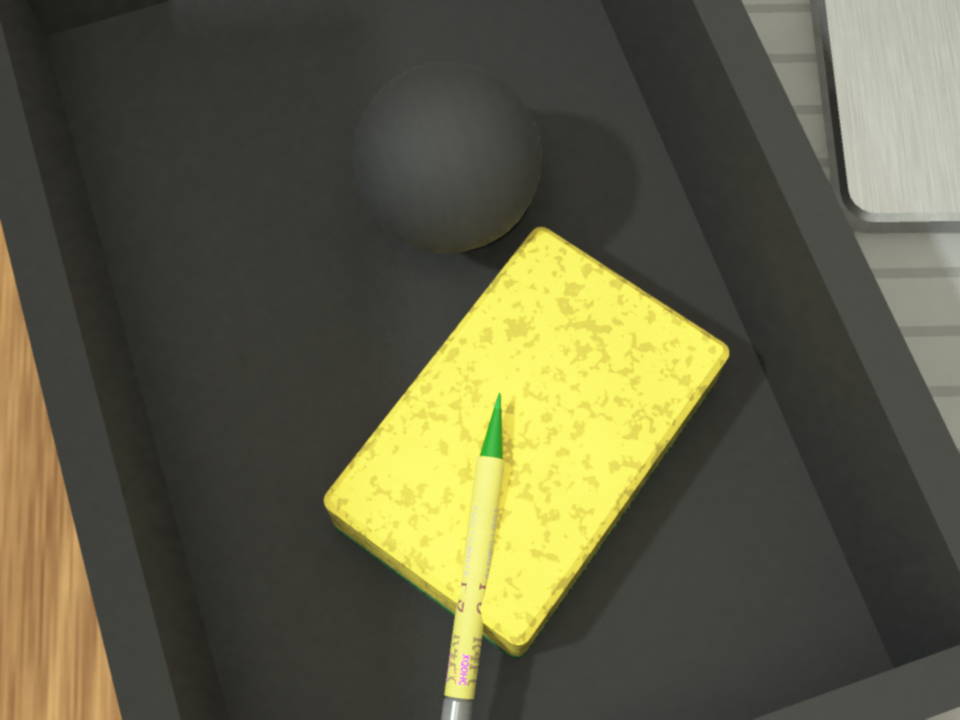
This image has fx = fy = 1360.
direct distance the pen at (475,572)–the sponge at (563,434): 4.5 centimeters
3D distance between point (322,203) and point (418,630): 13.5 centimeters
measured depth of the pen at (475,572): 34.9 centimeters
